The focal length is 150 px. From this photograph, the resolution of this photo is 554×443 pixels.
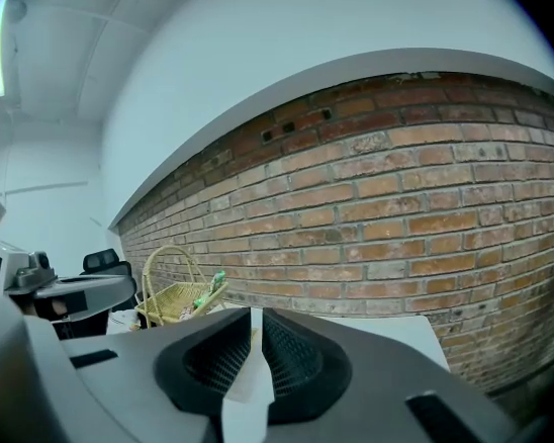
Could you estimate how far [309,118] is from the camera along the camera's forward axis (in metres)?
0.422

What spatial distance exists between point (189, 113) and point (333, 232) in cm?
61.3

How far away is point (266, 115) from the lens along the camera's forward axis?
0.473 metres

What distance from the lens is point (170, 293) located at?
0.342 meters

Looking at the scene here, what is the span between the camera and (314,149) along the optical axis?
0.430 metres

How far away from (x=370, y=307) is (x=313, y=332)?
0.476m

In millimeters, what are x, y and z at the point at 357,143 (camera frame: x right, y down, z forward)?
(222, -215, 383)

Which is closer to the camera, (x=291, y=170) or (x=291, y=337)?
(x=291, y=337)

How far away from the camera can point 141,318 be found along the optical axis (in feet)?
2.843

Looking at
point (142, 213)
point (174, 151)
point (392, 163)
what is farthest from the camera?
point (142, 213)

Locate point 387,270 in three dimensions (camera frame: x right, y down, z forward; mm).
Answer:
(316, 131, 379)

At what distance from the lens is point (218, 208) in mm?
600

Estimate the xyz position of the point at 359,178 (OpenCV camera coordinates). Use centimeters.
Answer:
(22.3, -11.7, 39.3)

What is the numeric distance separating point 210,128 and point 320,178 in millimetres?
379

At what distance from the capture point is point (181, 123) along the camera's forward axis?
0.449m

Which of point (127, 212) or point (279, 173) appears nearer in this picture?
point (279, 173)

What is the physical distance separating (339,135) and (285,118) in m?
0.176

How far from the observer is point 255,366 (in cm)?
29.0

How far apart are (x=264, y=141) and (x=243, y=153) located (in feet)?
0.301

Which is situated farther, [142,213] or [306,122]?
[142,213]

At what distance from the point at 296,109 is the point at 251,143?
18.7cm

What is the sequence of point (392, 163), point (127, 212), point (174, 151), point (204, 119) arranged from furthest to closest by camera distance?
1. point (127, 212)
2. point (174, 151)
3. point (204, 119)
4. point (392, 163)

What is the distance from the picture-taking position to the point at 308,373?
0.053 m
